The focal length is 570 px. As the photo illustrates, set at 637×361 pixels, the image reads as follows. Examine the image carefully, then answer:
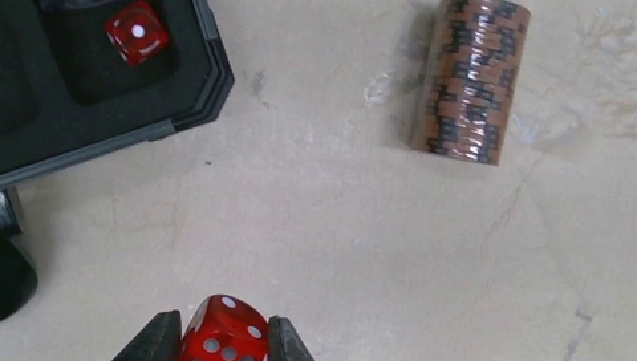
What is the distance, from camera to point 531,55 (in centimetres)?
30.7

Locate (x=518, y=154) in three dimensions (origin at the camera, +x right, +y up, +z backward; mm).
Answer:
(102, 12, -312)

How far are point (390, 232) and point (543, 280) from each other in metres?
0.10

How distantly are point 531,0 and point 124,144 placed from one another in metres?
0.22

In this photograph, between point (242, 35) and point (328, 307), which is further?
point (328, 307)

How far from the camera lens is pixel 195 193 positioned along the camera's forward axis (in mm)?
261

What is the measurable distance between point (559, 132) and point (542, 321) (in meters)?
0.10

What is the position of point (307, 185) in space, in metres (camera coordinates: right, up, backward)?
(-0.006, -0.003, -0.278)

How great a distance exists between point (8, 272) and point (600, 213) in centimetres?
30.3

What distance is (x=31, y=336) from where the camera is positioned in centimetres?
24.5

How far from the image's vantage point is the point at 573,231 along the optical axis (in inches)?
12.98

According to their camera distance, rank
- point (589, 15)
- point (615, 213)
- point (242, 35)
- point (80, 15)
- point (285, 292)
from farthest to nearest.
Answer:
point (615, 213) > point (589, 15) > point (285, 292) > point (242, 35) > point (80, 15)

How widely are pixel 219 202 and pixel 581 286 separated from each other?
8.38 inches

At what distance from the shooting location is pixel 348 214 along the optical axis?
0.940 ft

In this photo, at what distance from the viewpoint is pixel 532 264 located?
32.4 centimetres

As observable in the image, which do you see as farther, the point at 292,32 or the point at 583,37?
the point at 583,37

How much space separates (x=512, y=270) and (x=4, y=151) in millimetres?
258

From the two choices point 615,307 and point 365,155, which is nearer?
point 365,155

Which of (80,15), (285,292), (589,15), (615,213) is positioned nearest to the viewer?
(80,15)

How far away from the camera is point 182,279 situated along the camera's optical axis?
26.4 cm

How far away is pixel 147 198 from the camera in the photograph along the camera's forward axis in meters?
0.26

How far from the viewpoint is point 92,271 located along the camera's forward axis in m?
0.25

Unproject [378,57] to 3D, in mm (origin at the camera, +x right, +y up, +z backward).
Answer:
(27, 57, -282)
